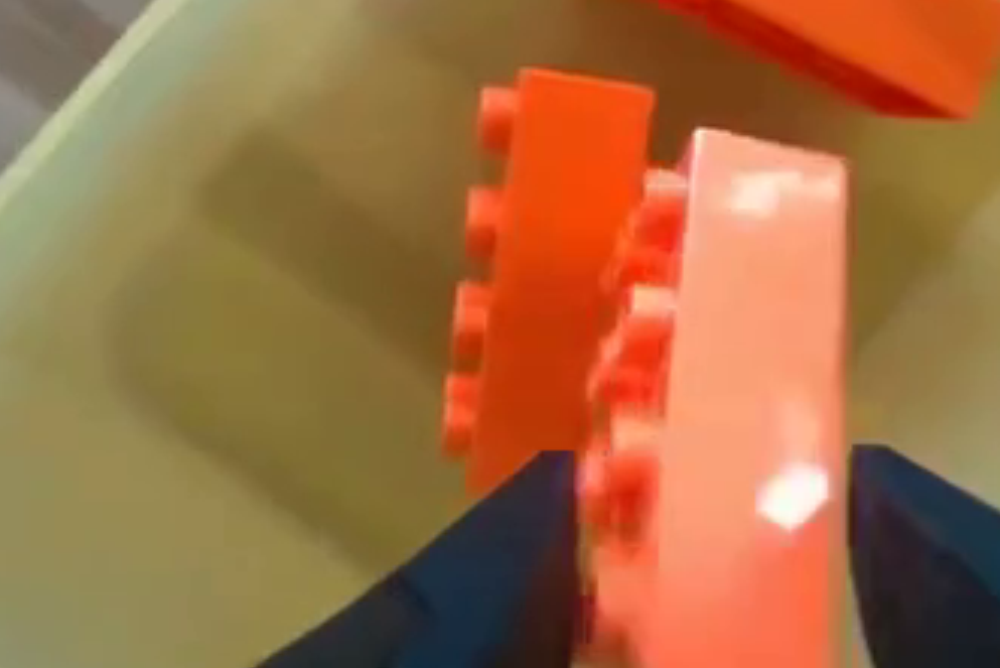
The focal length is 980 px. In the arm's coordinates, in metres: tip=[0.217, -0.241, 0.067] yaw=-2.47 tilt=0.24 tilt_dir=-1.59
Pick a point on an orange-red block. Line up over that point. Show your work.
Orange-red block: at (723, 427)
Spot straight below the gripper: (724, 487)
Error right in the image ≈ -0.003 m
Error up in the image ≈ 0.010 m
Image right, in the arm's axes = (cos(yaw), sin(yaw)) = (cos(-2.47), sin(-2.47)) = (-0.783, -0.622)
Image up, in the arm's axes = (-sin(yaw), cos(yaw)) = (0.622, -0.783)
Move = error right × image right + error up × image up = -0.003 × (-0.783, -0.622) + 0.010 × (0.622, -0.783) = (0.009, -0.006) m
New position = tip + move = (0.217, -0.241) + (0.009, -0.006) = (0.226, -0.247) m
Distance to move = √(0.009² + (-0.006)²) = 0.011 m
Lined up already (within 0.02 m)? 0.011 < 0.02, so yes
